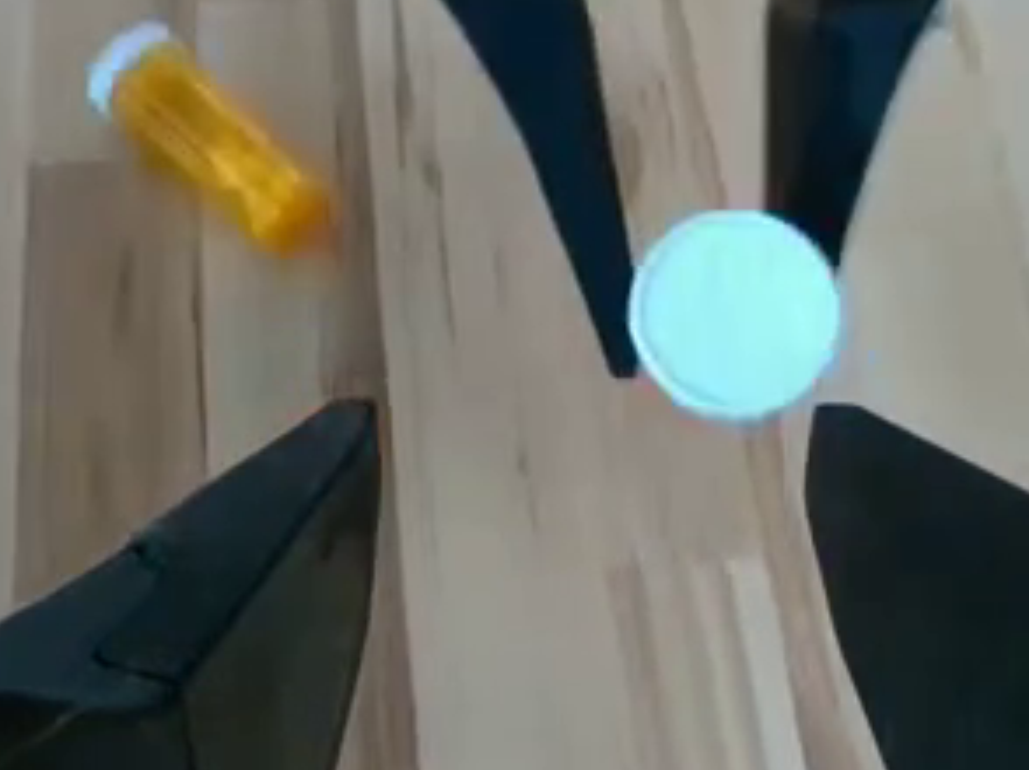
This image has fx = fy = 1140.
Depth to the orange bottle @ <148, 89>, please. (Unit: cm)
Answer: 28.0cm or so.
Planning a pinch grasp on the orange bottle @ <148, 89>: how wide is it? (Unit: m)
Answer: I'd say 0.022m.
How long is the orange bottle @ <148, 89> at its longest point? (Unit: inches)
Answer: close to 2.7in
